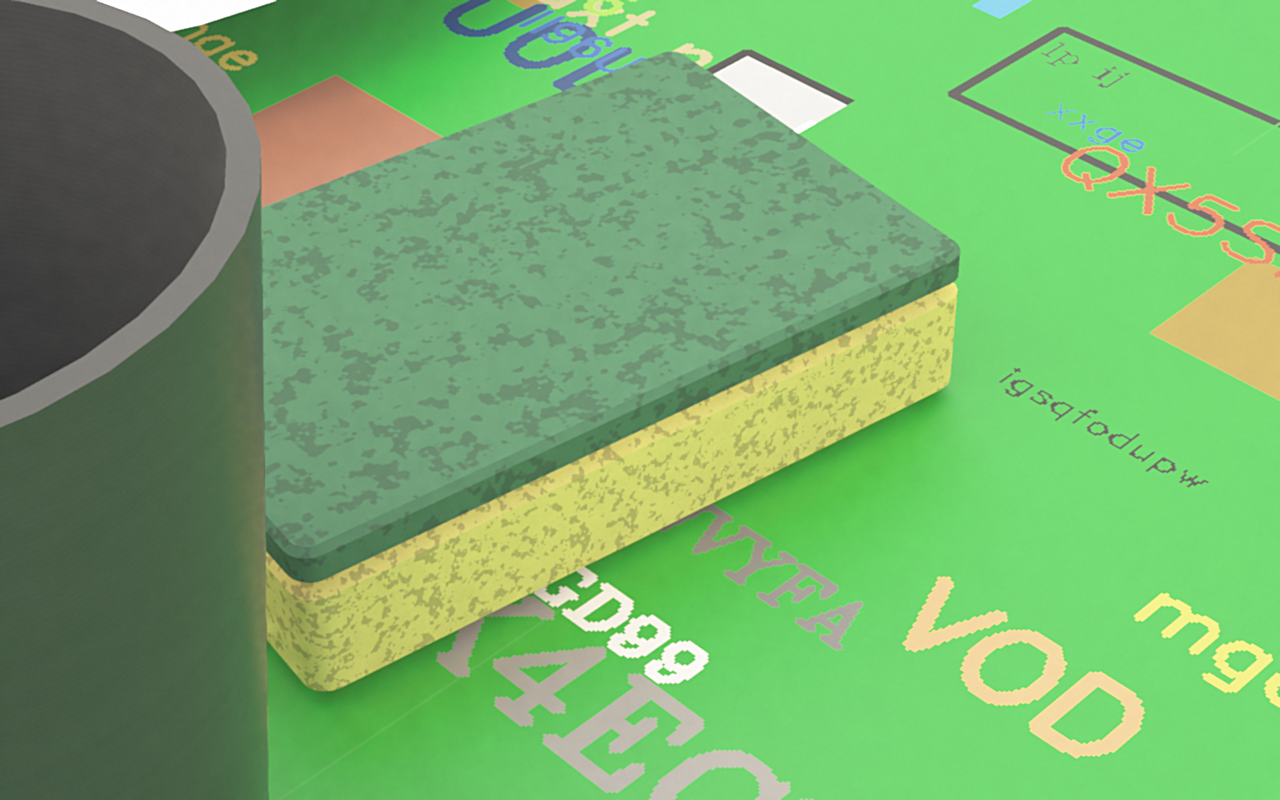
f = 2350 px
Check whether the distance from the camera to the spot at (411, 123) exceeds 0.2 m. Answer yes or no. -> Yes.
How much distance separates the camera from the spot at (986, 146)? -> 0.397 m.
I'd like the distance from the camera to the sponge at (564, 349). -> 0.313 m.
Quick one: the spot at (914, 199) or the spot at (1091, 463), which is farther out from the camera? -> The spot at (914, 199).
